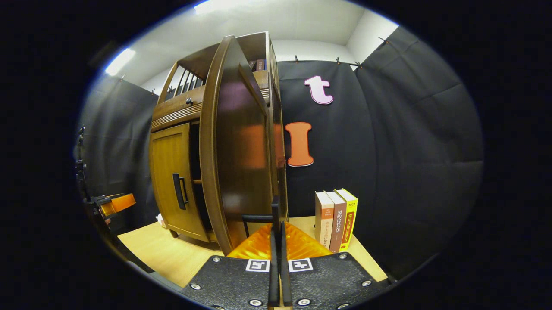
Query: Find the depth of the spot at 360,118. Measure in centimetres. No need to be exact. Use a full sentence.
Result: Along the camera's viewing axis, the spot at 360,118 is 82 cm out.
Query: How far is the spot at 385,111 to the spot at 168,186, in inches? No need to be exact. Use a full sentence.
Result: A string stretched from the spot at 385,111 to the spot at 168,186 would measure 51 in.
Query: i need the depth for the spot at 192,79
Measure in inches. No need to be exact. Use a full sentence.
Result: Along the camera's viewing axis, the spot at 192,79 is 27 in out.
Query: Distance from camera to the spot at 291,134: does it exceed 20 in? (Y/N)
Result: Y
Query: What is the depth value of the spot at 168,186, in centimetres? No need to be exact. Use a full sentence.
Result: The estimated depth of the spot at 168,186 from the camera is 43 cm.
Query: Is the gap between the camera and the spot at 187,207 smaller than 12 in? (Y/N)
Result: N
